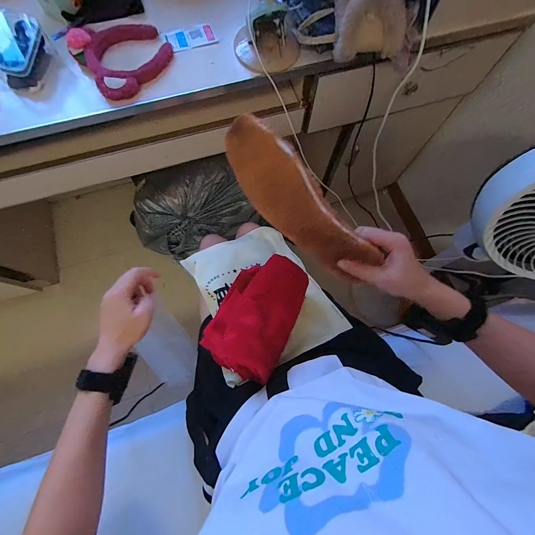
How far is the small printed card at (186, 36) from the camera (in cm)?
52.8
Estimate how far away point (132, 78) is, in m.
0.478
